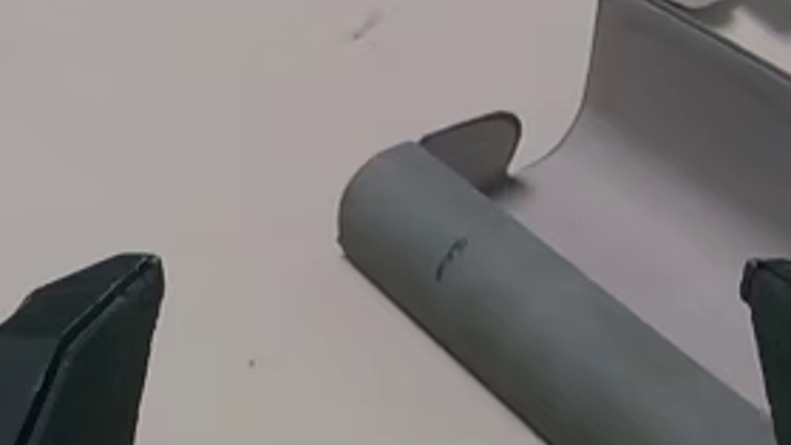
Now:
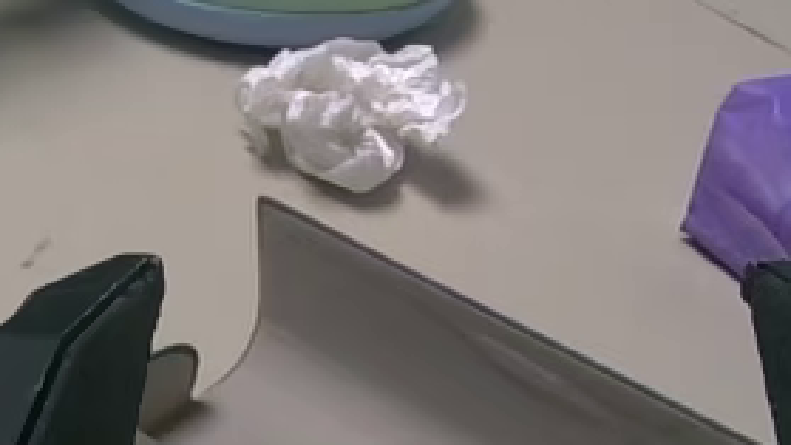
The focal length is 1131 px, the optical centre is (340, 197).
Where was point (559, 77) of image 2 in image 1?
out of view
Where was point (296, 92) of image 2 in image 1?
out of view
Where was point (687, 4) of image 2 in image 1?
out of view
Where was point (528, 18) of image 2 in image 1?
out of view
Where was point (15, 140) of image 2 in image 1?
out of view
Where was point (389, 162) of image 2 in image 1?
out of view
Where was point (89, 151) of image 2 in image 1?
out of view
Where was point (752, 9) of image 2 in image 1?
out of view
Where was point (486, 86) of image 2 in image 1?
out of view
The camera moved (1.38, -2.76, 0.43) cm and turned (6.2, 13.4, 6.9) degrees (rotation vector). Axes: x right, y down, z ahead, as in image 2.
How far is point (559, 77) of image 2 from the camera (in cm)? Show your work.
Same point in image 1: out of view, so can't triangulate
Depth ≈ 51.1 cm
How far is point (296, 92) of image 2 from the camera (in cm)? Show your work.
Same point in image 1: out of view, so can't triangulate
Depth ≈ 39.3 cm
